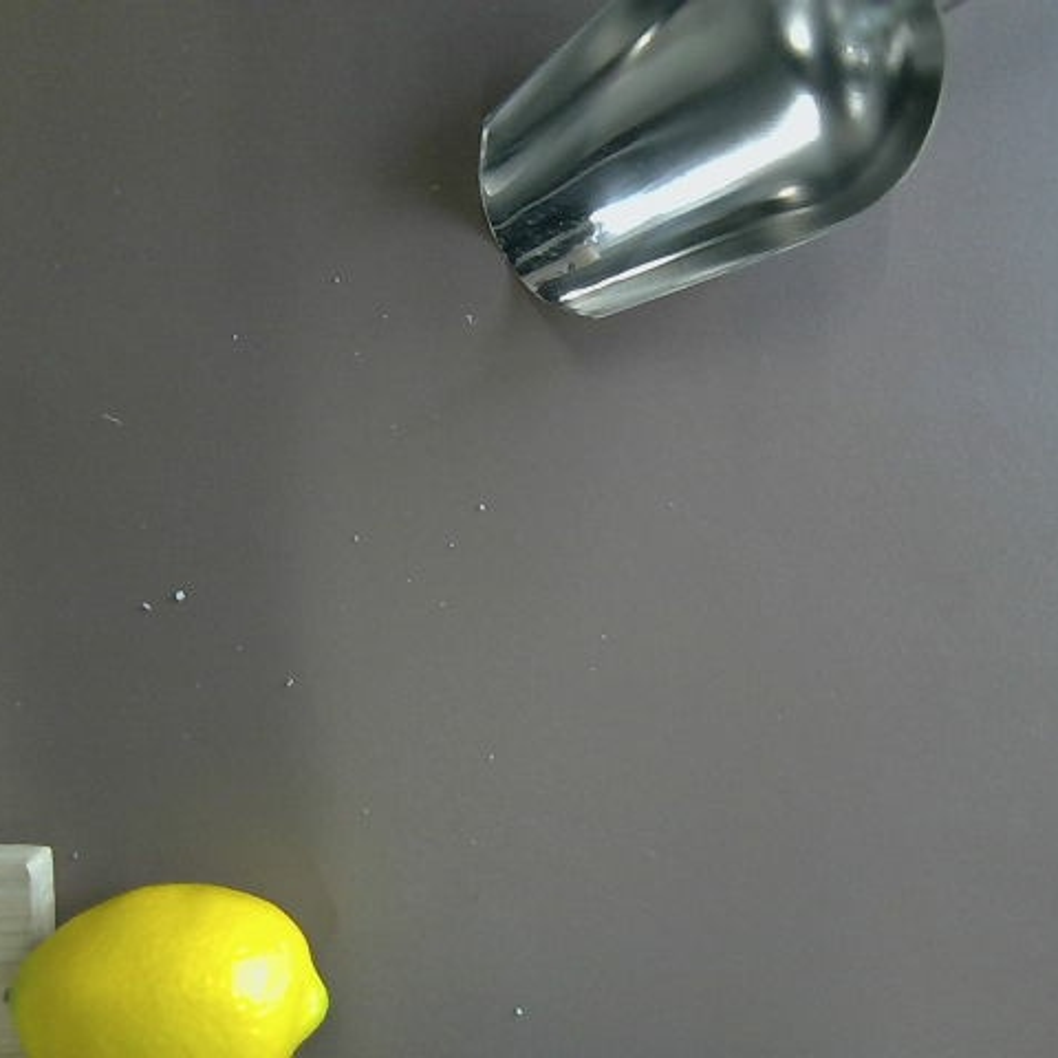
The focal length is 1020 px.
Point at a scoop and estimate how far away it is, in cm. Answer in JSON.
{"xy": [708, 133], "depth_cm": 31.9}
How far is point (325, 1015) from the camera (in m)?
0.33
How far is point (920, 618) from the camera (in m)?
0.37
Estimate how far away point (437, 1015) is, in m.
0.36
